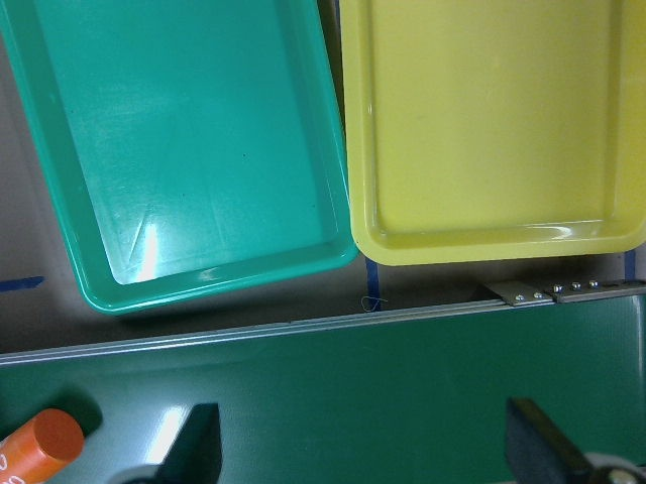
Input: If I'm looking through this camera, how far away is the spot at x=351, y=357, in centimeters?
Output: 36.9 cm
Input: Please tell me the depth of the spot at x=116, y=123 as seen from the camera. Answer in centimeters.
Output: 40.3 cm
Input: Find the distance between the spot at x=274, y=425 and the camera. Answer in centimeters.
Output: 37.8 cm
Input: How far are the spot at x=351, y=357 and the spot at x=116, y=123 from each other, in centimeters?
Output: 28.0 cm
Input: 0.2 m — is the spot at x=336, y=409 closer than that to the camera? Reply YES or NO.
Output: NO
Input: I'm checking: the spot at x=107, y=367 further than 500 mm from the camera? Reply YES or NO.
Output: NO
